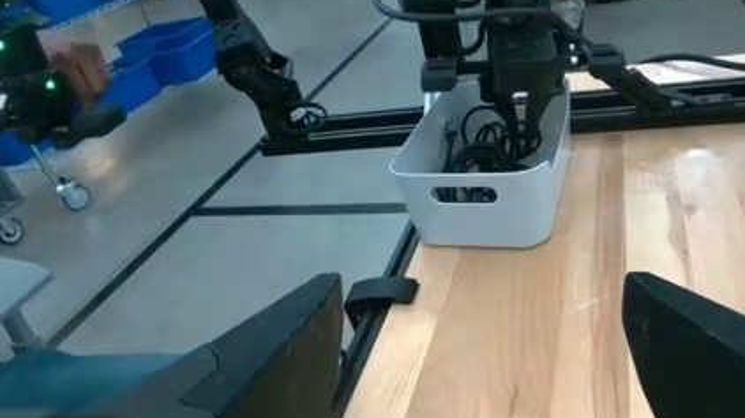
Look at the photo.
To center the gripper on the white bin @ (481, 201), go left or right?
Right, that's it.
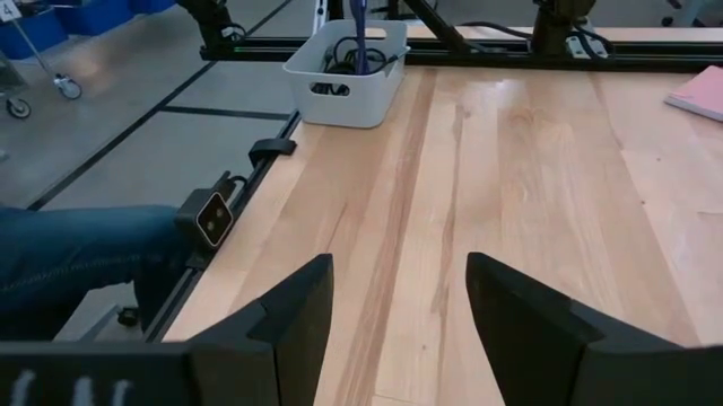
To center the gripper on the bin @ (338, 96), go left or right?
Left, that's it.
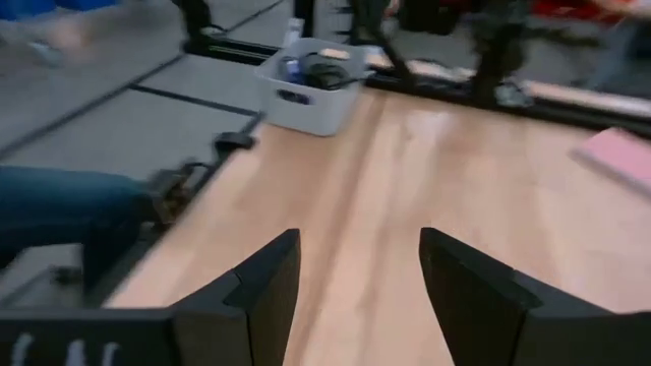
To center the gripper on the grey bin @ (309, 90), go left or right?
Left, that's it.
